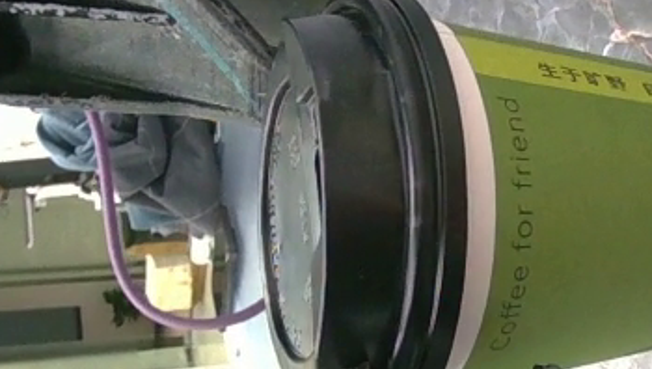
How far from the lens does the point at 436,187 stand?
0.13m

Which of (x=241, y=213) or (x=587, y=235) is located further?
(x=241, y=213)

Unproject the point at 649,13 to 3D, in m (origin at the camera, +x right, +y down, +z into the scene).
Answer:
(0.098, -0.052, 0.239)

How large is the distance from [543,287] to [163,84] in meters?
0.11

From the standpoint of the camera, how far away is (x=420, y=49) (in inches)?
5.58

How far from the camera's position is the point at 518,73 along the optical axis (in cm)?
15.1

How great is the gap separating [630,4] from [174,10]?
139 mm

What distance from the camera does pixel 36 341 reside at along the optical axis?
5670mm

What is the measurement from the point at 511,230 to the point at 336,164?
0.03 metres

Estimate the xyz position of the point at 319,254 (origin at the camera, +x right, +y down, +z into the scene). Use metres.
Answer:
(-0.001, 0.012, 0.138)

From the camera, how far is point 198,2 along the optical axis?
0.633 feet

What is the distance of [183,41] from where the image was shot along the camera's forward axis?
0.20 metres

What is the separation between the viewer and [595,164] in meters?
0.15

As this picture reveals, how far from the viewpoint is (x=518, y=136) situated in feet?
0.47

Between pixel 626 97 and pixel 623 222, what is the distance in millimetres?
28

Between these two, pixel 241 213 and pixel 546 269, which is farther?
pixel 241 213

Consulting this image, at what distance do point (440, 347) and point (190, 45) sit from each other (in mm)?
100

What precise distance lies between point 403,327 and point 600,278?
0.04 meters

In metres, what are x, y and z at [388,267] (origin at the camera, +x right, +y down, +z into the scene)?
(0.011, 0.014, 0.135)

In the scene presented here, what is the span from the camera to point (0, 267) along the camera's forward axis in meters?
5.60
